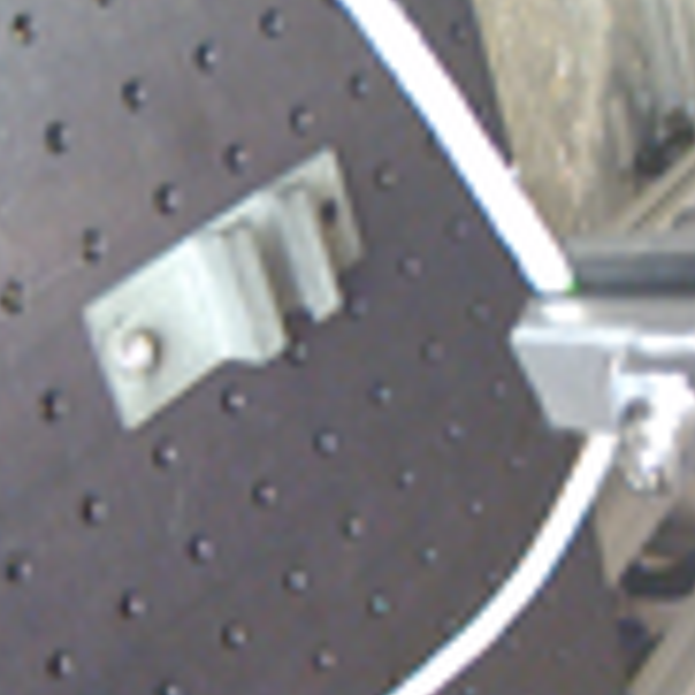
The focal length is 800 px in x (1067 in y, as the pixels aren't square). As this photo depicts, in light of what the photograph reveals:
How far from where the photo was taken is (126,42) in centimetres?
21.6

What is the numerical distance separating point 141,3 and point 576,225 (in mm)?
393

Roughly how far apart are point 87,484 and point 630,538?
1.433ft

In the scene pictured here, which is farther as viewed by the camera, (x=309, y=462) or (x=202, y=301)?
(x=309, y=462)

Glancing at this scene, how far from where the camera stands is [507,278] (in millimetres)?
303

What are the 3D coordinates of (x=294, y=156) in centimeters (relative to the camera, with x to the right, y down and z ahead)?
(-1.7, -4.5, 24.9)

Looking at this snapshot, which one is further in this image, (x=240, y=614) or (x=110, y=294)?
(x=240, y=614)

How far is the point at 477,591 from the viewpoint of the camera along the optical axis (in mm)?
300

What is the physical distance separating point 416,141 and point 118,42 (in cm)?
10.8

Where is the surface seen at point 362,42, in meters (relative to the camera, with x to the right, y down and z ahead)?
(0.005, -0.077, 0.261)

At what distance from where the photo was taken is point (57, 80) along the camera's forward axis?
206mm

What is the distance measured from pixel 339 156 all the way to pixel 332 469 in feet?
0.252

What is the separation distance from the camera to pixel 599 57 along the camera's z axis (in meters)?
0.542

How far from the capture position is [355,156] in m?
0.261

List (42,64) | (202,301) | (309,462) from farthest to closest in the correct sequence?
(309,462) > (202,301) > (42,64)

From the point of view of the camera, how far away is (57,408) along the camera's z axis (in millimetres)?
215

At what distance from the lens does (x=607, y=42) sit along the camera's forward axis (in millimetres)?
548

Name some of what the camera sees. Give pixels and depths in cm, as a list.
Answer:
- lone grey clip (225,294): 22.1 cm
